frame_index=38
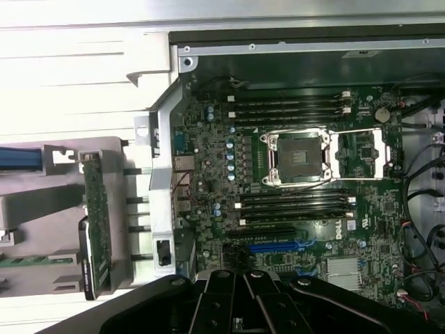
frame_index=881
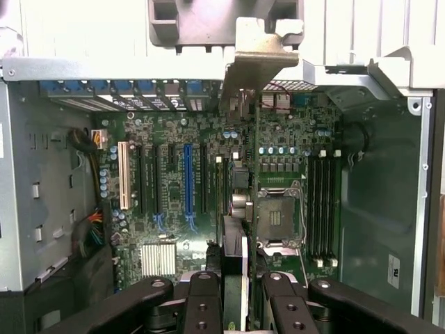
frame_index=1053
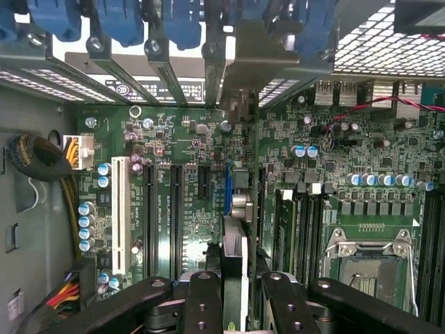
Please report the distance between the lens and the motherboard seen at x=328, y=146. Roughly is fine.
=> 8 inches
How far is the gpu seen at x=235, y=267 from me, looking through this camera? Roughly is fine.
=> 5 inches
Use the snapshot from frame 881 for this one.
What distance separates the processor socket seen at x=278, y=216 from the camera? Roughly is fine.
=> 15 inches
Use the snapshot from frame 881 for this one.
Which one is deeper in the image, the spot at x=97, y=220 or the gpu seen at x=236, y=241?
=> the spot at x=97, y=220
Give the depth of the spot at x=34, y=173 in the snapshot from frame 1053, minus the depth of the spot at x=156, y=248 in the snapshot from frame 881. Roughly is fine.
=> -9 inches
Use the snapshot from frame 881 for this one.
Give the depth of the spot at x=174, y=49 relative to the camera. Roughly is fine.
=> 14 inches
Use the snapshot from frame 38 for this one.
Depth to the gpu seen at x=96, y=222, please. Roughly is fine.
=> 12 inches
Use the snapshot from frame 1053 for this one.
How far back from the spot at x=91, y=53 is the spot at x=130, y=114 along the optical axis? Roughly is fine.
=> 4 inches
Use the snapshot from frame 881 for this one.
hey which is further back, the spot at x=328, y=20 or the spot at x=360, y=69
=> the spot at x=328, y=20
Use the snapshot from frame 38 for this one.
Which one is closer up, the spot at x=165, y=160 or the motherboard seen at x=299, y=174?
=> the spot at x=165, y=160
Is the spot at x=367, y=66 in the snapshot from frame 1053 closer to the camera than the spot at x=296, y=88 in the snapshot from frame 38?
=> yep
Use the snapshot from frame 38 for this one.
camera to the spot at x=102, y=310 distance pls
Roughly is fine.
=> 3 inches
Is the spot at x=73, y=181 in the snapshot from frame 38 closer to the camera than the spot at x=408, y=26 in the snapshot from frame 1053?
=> nope
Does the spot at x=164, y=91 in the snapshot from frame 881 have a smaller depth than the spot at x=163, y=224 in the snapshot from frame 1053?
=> nope
